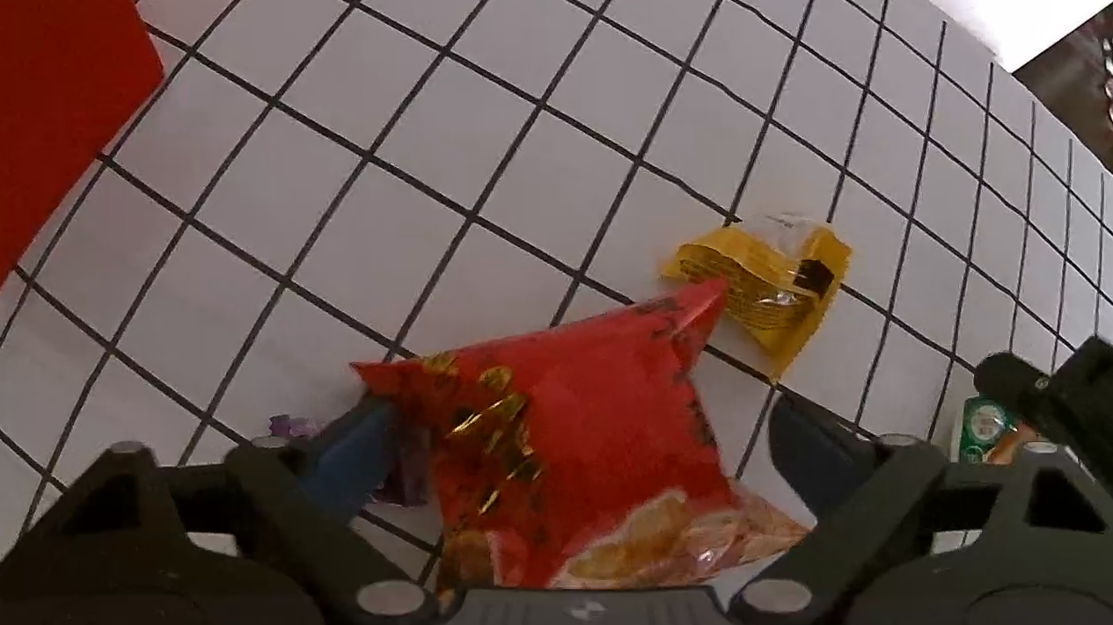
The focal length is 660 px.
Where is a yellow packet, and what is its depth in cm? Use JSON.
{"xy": [785, 265], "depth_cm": 17.8}
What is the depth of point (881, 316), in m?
0.229
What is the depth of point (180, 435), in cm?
15.3
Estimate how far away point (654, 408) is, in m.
0.132
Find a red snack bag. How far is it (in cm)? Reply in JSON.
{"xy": [574, 456], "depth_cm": 12.7}
